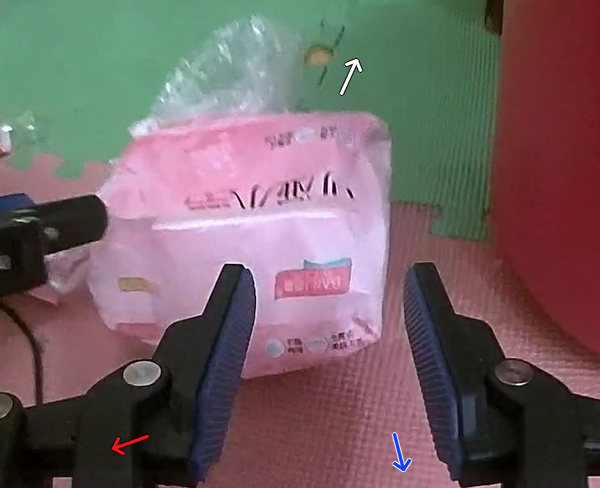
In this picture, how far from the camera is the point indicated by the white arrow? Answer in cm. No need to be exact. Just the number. 37
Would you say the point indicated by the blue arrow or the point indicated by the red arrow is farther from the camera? point indicated by the blue arrow
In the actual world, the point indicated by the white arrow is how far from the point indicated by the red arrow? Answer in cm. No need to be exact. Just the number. 36
